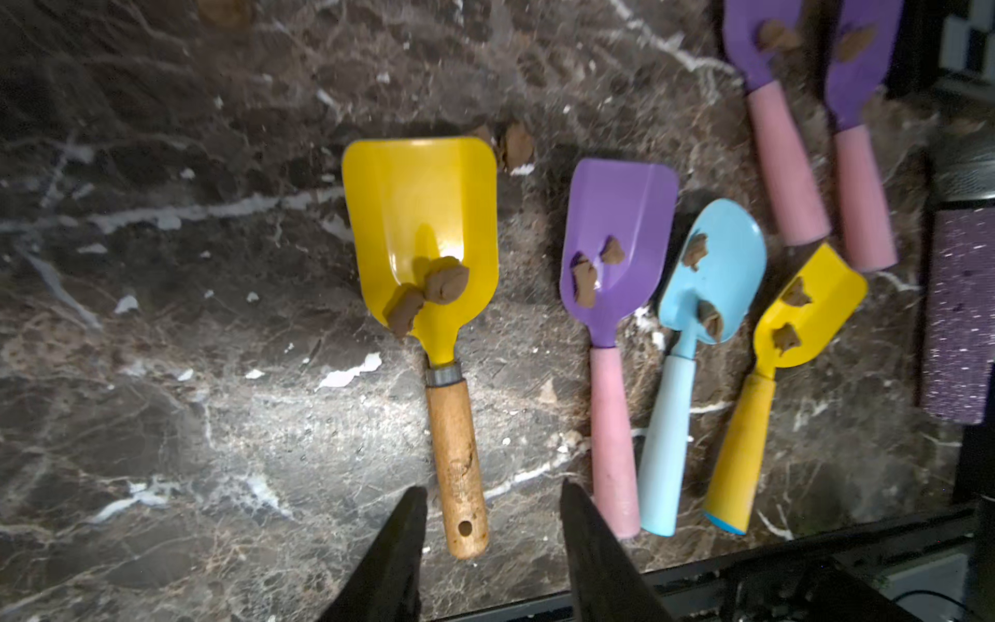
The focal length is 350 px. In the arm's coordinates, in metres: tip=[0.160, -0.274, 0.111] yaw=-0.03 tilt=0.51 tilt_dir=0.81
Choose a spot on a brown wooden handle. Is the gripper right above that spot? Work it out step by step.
Brown wooden handle: at (454, 441)
Going straight down, the gripper lands at: (429, 395)
Error right in the image ≈ 0.011 m
Error up in the image ≈ -0.021 m
Image right, in the arm's axes = (cos(yaw), sin(yaw)) = (cos(-0.03), sin(-0.03)) = (1.000, -0.030)
Image up, in the arm's axes = (-sin(yaw), cos(yaw)) = (0.030, 1.000)
Move = error right × image right + error up × image up = 0.011 × (1.000, -0.030) + (-0.021) × (0.030, 1.000) = (0.010, -0.021) m
Goal = tip + move = (0.160, -0.274) + (0.010, -0.021) = (0.170, -0.295) m
Length of the move = √(0.010² + (-0.021)²) = 0.023 m
Lined up (within 0.02 m)? 0.023 ≥ 0.02, so no
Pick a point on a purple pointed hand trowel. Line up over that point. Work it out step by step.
Purple pointed hand trowel: at (623, 195)
Going straight down, the gripper lands at: (429, 395)
Error right in the image ≈ 0.112 m
Error up in the image ≈ 0.097 m
Image right, in the arm's axes = (cos(yaw), sin(yaw)) = (cos(-0.03), sin(-0.03)) = (1.000, -0.030)
Image up, in the arm's axes = (-sin(yaw), cos(yaw)) = (0.030, 1.000)
Move = error right × image right + error up × image up = 0.112 × (1.000, -0.030) + 0.097 × (0.030, 1.000) = (0.115, 0.094) m
Goal = tip + move = (0.160, -0.274) + (0.115, 0.094) = (0.275, -0.180) m
Length of the move = √(0.115² + 0.094²) = 0.149 m
Lined up to begin with (within 0.02 m)? 0.149 ≥ 0.02, so no
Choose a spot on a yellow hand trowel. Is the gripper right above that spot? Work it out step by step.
Yellow hand trowel: at (820, 299)
Going straight down, the gripper lands at: (429, 395)
Error right in the image ≈ 0.294 m
Error up in the image ≈ 0.036 m
Image right, in the arm's axes = (cos(yaw), sin(yaw)) = (cos(-0.03), sin(-0.03)) = (1.000, -0.030)
Image up, in the arm's axes = (-sin(yaw), cos(yaw)) = (0.030, 1.000)
Move = error right × image right + error up × image up = 0.294 × (1.000, -0.030) + 0.036 × (0.030, 1.000) = (0.295, 0.027) m
Goal = tip + move = (0.160, -0.274) + (0.295, 0.027) = (0.455, -0.247) m
Length of the move = √(0.295² + 0.027²) = 0.296 m
Lined up (within 0.02 m)? 0.296 ≥ 0.02, so no
